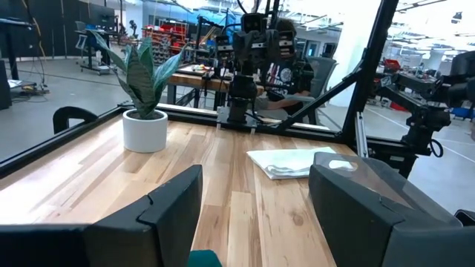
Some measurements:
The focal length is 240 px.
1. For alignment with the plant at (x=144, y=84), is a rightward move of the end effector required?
Nope
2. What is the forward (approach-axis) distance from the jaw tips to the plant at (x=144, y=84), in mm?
392 mm along the approach axis.
